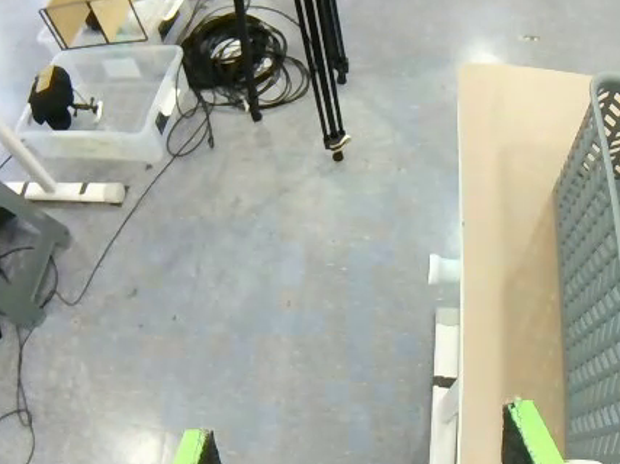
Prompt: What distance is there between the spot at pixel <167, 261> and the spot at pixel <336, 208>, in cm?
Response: 48.6 cm

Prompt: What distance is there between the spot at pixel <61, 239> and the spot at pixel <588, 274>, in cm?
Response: 149.1 cm

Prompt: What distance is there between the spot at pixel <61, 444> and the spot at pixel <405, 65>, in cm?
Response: 152.4 cm

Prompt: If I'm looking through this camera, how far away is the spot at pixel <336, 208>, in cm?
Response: 142.8 cm

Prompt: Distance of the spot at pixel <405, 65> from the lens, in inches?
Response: 64.2 in

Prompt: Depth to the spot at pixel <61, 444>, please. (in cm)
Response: 122.1 cm

